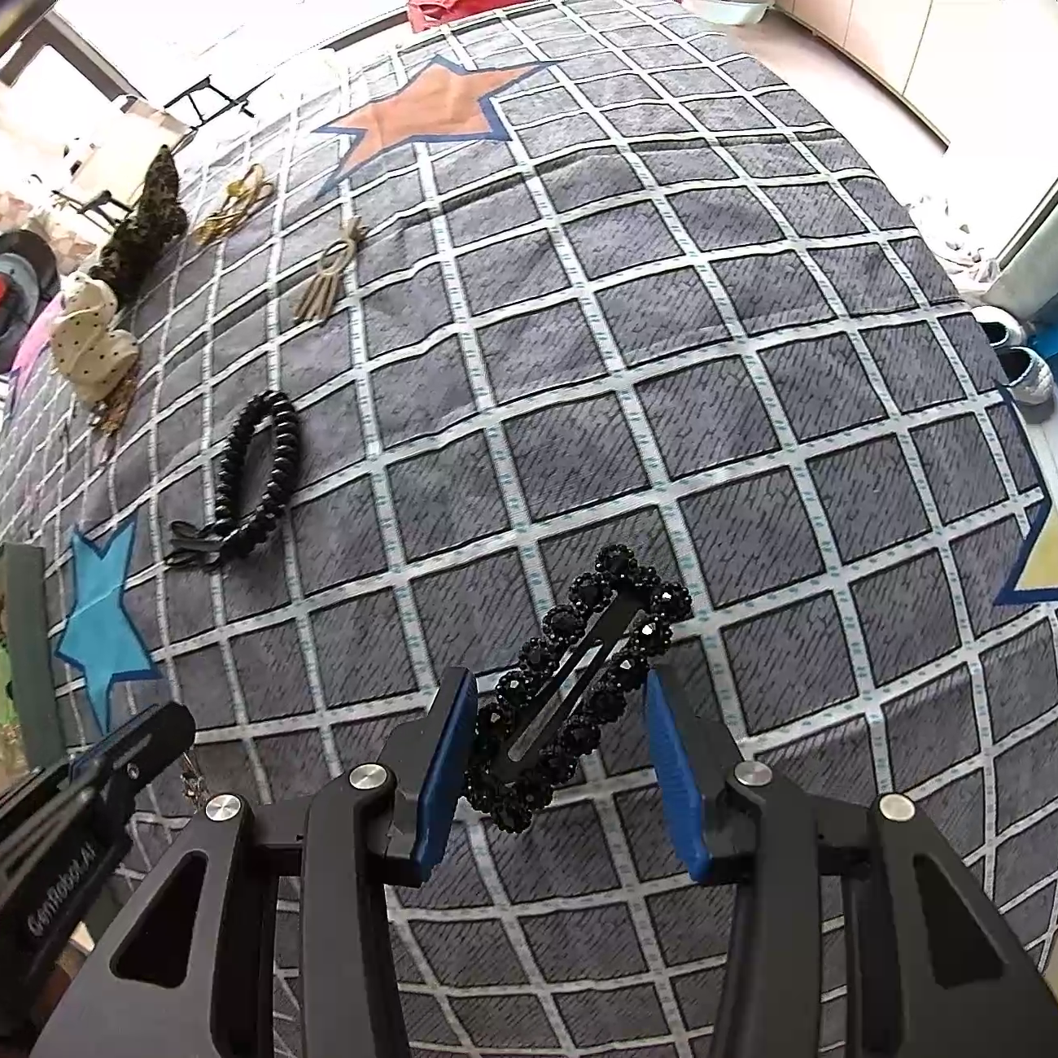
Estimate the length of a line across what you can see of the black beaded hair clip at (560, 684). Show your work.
True size ≈ 2.8 cm
Endpoints: (519, 654), (610, 721)
Apparent size = √((610 − 519)² + (721 − 654)²) = 113 px
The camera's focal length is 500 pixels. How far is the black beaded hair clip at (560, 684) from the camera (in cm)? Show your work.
Distance = focal length × true size ÷ apparent size = 500 × 2.8 ÷ 113 = 12.4 cm
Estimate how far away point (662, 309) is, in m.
0.15
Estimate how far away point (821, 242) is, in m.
0.15
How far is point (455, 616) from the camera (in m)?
0.15
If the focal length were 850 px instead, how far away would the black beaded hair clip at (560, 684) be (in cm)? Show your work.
Distance = focal length × true size ÷ apparent size = 850 × 2.8 ÷ 113 = 21.1 cm
